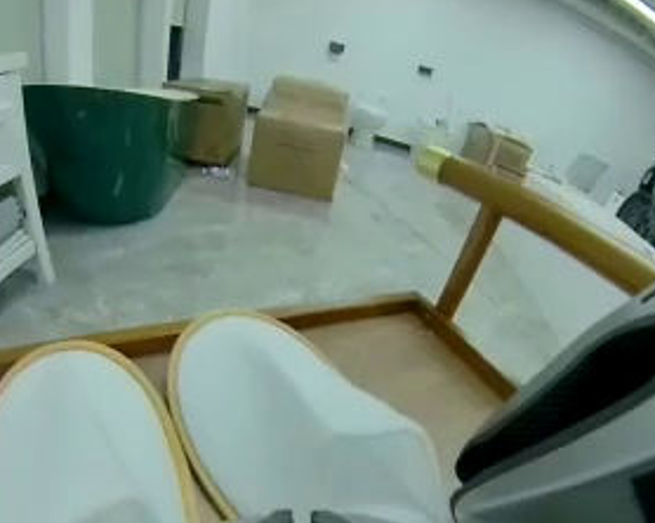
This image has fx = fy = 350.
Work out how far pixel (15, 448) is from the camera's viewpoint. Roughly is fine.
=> Around 0.1 metres.
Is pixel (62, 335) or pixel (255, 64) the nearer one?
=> Pixel (62, 335).
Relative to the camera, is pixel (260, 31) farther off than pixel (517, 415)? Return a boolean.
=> True
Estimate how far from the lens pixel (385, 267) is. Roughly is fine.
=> Around 1.8 metres.
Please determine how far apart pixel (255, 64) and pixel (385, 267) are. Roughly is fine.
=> Around 3.4 metres.
